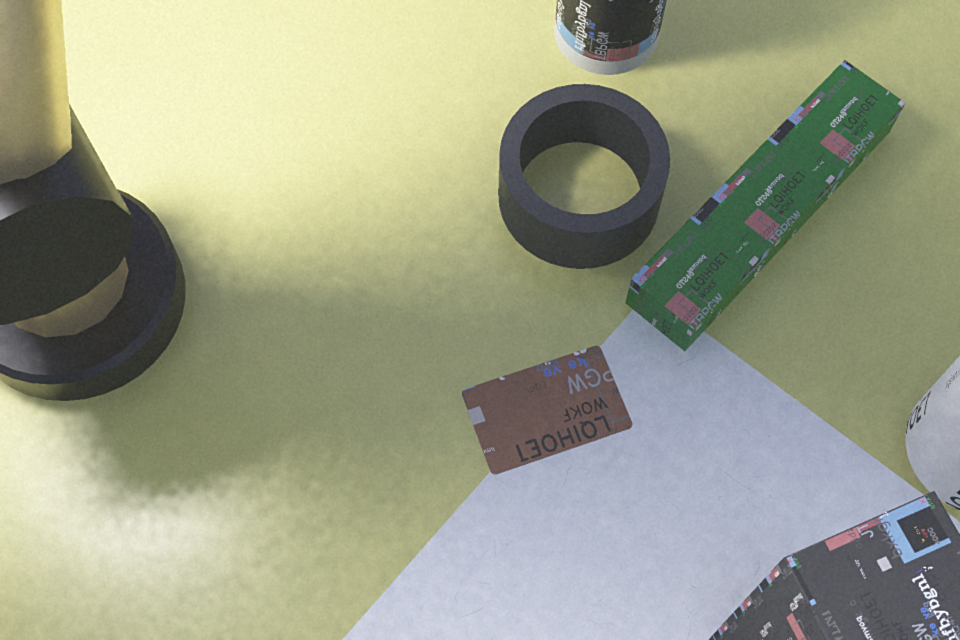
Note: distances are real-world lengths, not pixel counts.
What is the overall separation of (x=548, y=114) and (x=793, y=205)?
0.503 ft

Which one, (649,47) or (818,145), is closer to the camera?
(818,145)

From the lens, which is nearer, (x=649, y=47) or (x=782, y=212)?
(x=782, y=212)

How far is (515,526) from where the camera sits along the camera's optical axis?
2.404ft

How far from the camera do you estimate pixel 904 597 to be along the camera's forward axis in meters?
0.526

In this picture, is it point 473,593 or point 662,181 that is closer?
point 473,593

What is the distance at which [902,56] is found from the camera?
2.808ft

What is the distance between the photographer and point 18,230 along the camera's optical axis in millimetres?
604

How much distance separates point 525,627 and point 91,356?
28.1cm

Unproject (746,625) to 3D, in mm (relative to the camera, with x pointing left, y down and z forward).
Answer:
(-125, 144, 625)

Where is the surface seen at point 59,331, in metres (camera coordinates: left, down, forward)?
(0.233, 0.006, 0.735)

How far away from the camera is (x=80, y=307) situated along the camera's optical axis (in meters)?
0.720

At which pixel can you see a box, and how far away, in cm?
(762,205), 77.2 cm

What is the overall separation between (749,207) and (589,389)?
0.141 meters

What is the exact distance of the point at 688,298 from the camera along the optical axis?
74.8cm

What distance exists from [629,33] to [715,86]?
7.4 centimetres

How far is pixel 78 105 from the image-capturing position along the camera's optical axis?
2.758 feet

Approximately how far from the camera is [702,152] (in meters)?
0.828
